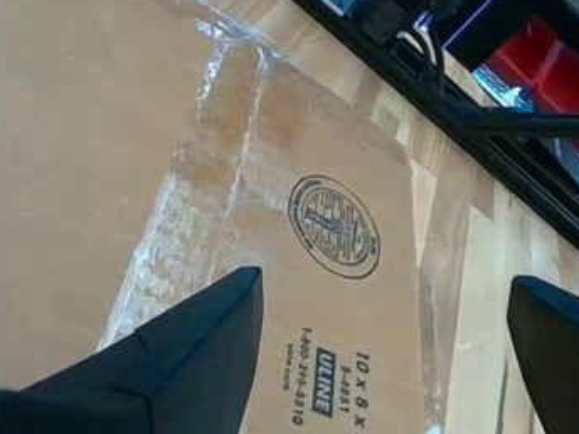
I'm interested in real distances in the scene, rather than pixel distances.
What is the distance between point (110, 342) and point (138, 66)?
11.9 centimetres

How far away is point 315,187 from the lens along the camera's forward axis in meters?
0.259

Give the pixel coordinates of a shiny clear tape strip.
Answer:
(196, 165)

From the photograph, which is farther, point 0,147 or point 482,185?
point 482,185

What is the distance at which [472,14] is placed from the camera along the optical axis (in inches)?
38.41

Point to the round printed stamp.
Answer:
(337, 221)

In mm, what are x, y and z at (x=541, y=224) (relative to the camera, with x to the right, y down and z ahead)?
(281, 9, 587)

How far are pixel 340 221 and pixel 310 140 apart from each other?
0.046 m

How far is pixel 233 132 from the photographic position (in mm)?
244

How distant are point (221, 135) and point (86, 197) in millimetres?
72

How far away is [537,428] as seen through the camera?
0.401 metres

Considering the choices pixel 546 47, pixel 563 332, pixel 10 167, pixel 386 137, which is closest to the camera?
pixel 563 332

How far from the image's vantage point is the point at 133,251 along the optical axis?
185mm

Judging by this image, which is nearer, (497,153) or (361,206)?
(361,206)

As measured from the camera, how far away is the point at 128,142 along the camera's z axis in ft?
0.680

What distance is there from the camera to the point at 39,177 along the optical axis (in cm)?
18.0

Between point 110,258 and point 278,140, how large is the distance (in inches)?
4.28

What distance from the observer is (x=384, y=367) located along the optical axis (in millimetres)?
227

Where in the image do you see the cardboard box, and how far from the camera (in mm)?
(95, 150), 197 mm

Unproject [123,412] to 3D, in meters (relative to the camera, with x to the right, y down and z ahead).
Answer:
(-0.017, 0.020, 0.057)
